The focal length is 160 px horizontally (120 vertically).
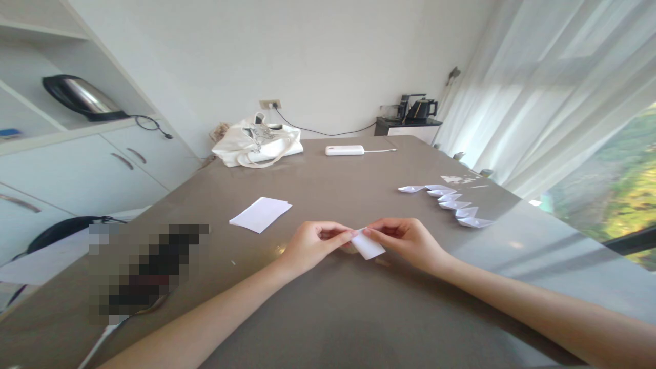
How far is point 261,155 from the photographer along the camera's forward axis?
1.917 ft

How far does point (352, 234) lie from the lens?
0.779 feet

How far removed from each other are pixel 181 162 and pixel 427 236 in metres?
1.387

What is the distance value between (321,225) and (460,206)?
31.2cm

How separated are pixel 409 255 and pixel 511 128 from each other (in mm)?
1303

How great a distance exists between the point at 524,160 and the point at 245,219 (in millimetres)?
1287

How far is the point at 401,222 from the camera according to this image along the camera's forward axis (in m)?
0.235

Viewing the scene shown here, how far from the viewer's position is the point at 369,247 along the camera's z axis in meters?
0.231

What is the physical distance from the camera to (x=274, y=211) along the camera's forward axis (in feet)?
1.200

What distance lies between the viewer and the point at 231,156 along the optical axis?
553 mm

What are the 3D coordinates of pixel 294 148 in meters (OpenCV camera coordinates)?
(-0.142, -0.195, 0.632)

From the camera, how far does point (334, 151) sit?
62.9 cm

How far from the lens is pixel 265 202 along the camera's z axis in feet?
1.302

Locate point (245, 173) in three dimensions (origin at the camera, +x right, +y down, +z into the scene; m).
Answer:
(-0.306, -0.060, 0.582)

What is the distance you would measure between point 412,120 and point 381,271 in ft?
4.656

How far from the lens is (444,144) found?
4.593 ft

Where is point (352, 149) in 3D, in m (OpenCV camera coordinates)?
(0.082, -0.192, 0.633)

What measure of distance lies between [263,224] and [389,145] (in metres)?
0.635
